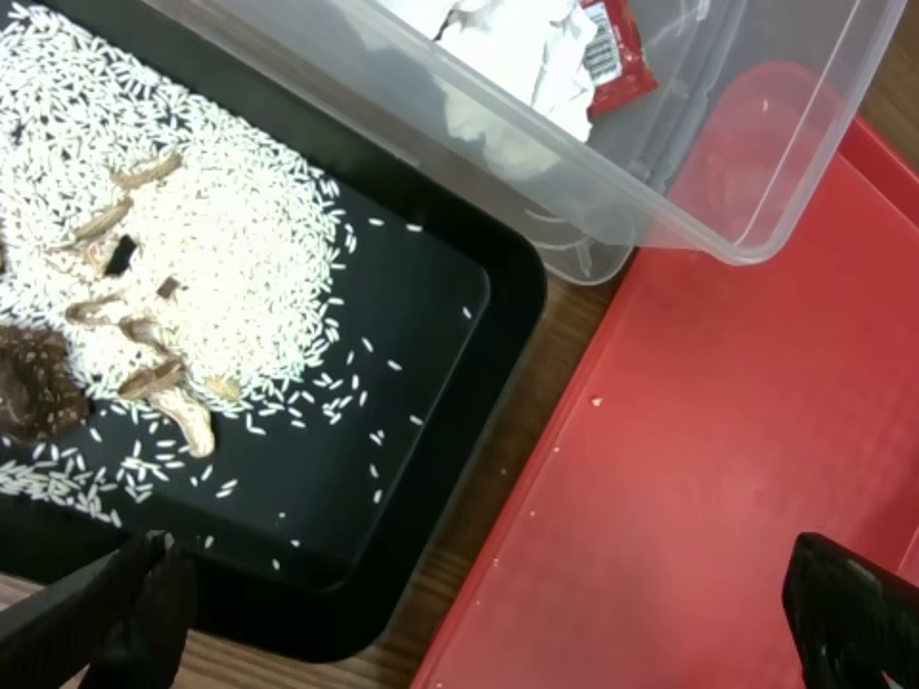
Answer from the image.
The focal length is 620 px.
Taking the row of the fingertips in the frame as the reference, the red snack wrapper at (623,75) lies above it.
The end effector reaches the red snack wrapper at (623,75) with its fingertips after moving 62 millimeters to the right, 59 millimeters up and 244 millimeters forward.
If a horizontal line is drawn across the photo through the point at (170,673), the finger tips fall above it.
